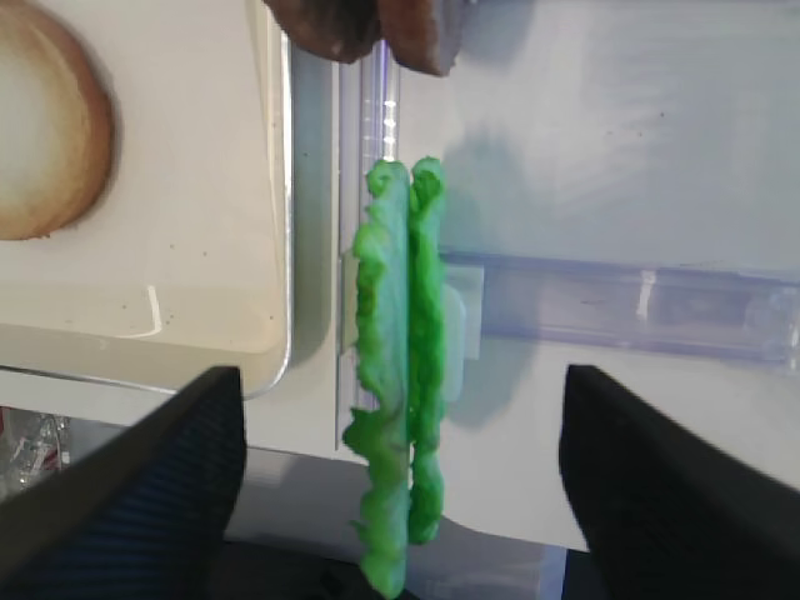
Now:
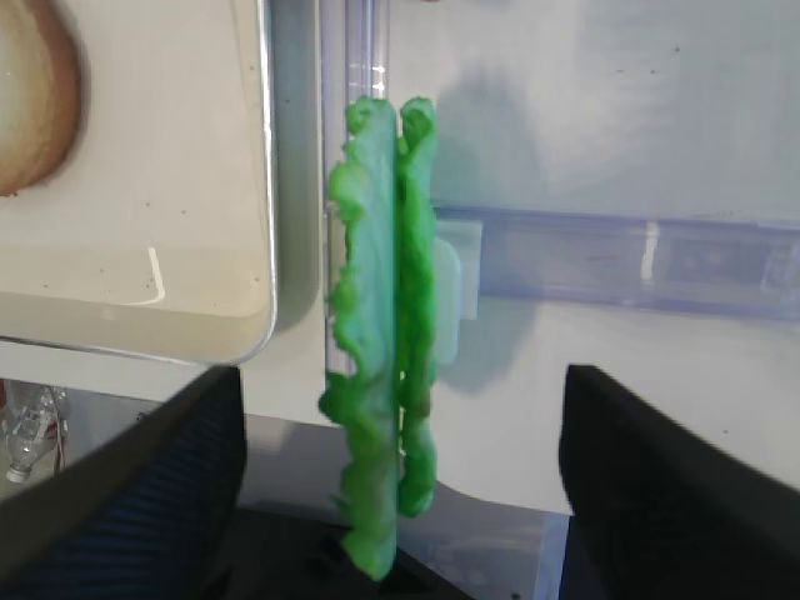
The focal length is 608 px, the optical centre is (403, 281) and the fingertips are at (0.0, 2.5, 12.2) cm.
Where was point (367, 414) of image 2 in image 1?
[386, 446]
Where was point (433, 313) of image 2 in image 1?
[442, 355]
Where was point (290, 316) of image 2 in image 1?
[301, 354]
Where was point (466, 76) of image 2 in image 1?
[470, 135]
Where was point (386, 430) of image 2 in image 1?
[401, 461]
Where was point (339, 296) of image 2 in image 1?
[363, 342]
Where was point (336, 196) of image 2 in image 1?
[360, 254]
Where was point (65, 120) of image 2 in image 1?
[97, 169]
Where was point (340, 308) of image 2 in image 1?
[364, 352]
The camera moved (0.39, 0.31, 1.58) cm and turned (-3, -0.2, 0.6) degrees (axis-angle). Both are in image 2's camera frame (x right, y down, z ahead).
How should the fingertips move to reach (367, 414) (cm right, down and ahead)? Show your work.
Same point in image 1: (386, 446)
Lens distortion: small
Without the rotation = (386, 446) rotated by (3, 0.2, -0.6) degrees = (390, 412)
Shift in x = 390 - 367 = 23 px
Pixels from centre = 390 - 403 = -13 px
Depth = (focal length · move right - pixels from centre · move ahead) / shift = (608 · 0.39 - (-13) · 1.58) / 23 = (237.12 - (-20.54)) / 23 = 257.66 / 23 = 11.2 cm
Right of the camera = (x - centre x) · depth / focal length = (367 - 403) · 11.2 / 608 = -0.7 cm
Down from the camera = (y - centre y) · depth / focal length = (414 - 281) · 11.2 / 608 = 2.4 cm
From the fingertips = (right, down, depth) - fingertips = (-0.7, 2.4, 11.2) - (0.0, 2.5, 12.2) = (-0.7, -0.1, -1.0) cm
If I closed now, would that point be between the fingertips? yes
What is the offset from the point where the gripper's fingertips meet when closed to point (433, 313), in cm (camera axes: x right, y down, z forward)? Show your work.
Same point in image 1: (442, 355)
Lens distortion: small
Without the rotation = (442, 355) rotated by (3, 0.2, -0.6) degrees = (445, 322)
Shift in x = 445 - 433 = 12 px
Pixels from centre = 445 - 403 = 42 px
Depth = (focal length · move right - pixels from centre · move ahead) / shift = (608 · 0.39 - 42 · 1.58) / 12 = (237.12 - 66.36) / 12 = 170.76 / 12 = 14.2 cm
Right of the camera = (x - centre x) · depth / focal length = (433 - 403) · 14.2 / 608 = 0.7 cm
Down from the camera = (y - centre y) · depth / focal length = (313 - 281) · 14.2 / 608 = 0.7 cm
From the fingertips = (right, down, depth) - fingertips = (0.7, 0.7, 14.2) - (0.0, 2.5, 12.2) = (0.7, -1.8, 2.0) cm
If I closed now, would that point be between the fingertips? no
